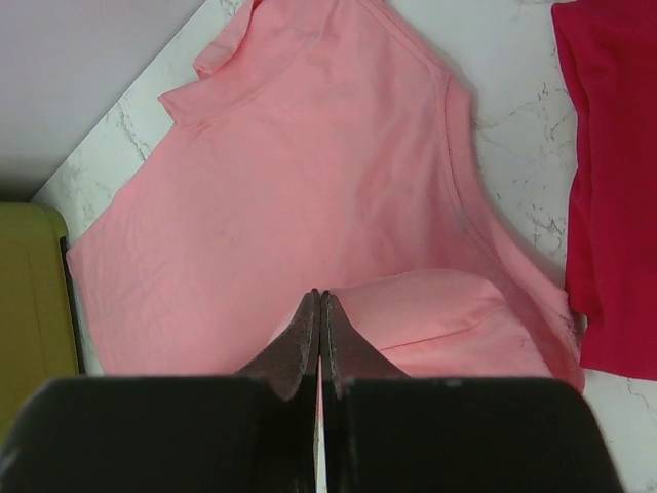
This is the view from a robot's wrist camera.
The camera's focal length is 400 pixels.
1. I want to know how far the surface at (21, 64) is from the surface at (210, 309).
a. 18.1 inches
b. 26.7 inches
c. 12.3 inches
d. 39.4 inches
c
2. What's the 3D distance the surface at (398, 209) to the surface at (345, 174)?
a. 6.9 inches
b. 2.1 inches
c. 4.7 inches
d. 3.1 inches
b
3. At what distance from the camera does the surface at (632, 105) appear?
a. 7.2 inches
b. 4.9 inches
a
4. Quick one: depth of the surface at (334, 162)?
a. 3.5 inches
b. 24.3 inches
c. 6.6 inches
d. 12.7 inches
d
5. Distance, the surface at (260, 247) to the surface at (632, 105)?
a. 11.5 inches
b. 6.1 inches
a
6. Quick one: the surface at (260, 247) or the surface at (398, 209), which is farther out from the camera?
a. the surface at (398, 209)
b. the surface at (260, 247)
b
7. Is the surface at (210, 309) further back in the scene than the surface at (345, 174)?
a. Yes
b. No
a
